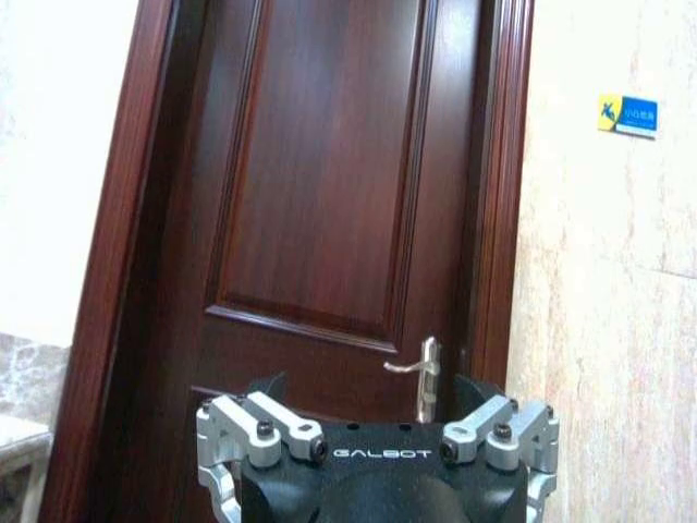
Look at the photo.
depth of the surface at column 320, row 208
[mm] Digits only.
786

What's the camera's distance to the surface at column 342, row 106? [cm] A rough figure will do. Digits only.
81

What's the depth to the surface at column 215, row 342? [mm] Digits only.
759

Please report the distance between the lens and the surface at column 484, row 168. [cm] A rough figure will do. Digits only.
71

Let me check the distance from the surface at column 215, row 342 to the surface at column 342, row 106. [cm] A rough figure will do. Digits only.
48

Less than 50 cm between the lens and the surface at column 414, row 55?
no

